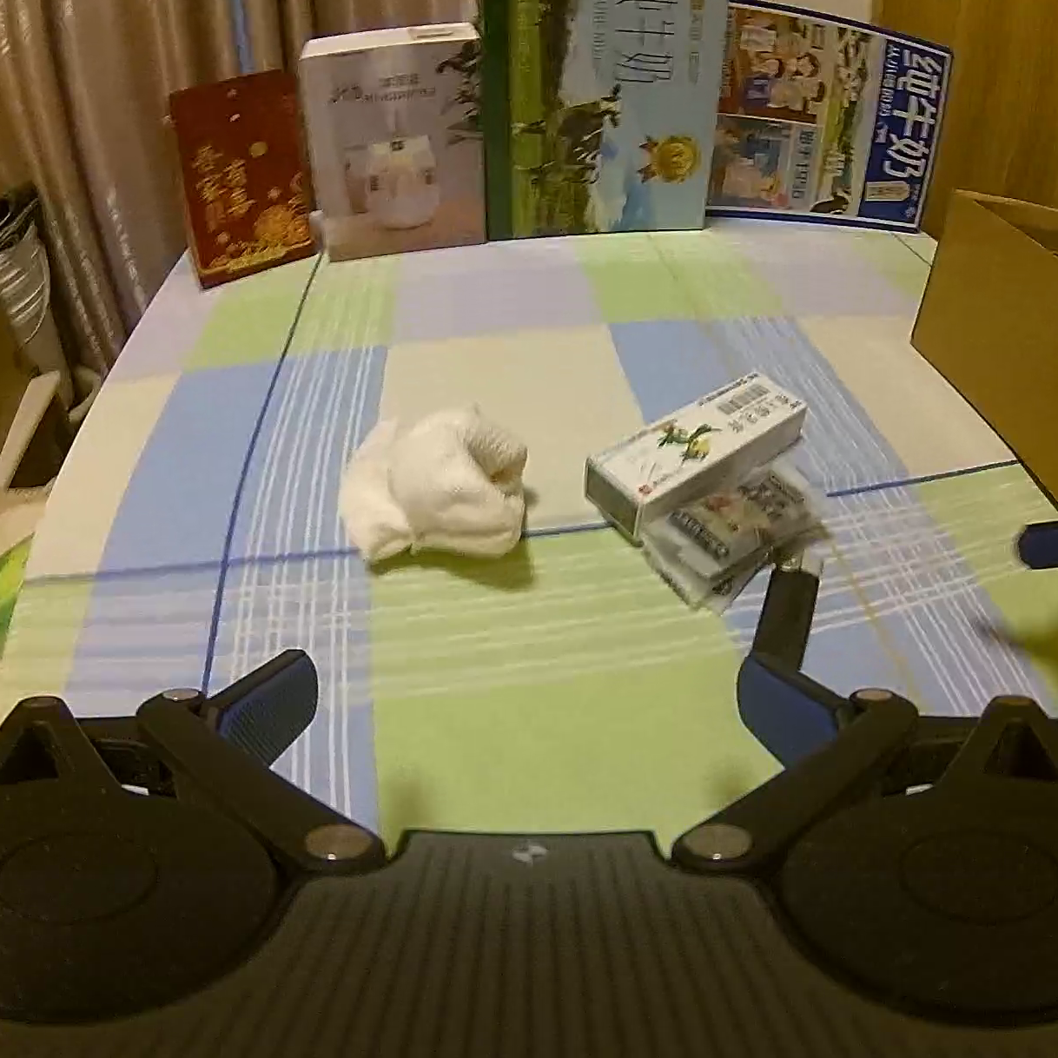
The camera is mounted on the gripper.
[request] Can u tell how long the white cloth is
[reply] 8.2 cm.
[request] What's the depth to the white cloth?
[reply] 25.0 cm.
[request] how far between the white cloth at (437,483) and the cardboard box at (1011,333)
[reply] 35.7 cm.
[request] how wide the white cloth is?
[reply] 5.5 cm.
